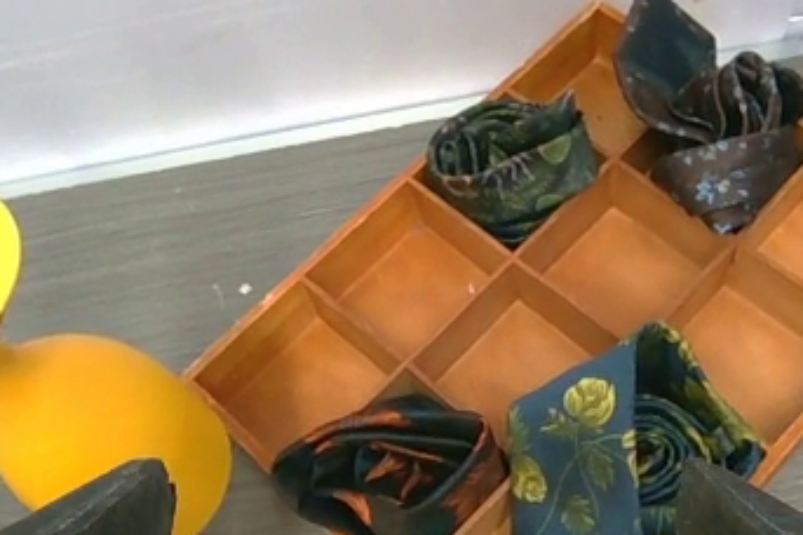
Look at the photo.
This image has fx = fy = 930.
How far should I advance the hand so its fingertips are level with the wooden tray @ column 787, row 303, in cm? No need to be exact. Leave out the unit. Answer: 26
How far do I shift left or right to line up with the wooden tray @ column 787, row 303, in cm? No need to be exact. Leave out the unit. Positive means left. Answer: -19
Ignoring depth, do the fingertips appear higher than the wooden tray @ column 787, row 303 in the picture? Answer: no
